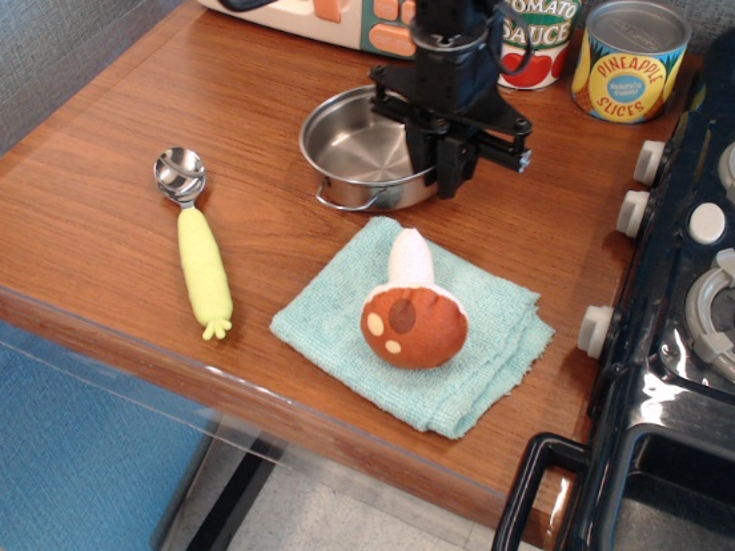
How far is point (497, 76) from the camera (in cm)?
45.4
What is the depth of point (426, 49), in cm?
40.5
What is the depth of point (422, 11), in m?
0.401
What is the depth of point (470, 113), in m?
0.434
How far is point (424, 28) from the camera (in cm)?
40.8
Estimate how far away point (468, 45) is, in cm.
40.2
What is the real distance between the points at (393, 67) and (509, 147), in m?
0.083
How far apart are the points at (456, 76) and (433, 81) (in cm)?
1.6
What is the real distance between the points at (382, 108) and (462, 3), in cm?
10.8
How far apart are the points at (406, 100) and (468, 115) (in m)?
0.052
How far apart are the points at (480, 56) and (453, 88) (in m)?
0.023
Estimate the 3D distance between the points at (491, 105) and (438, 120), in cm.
3.5
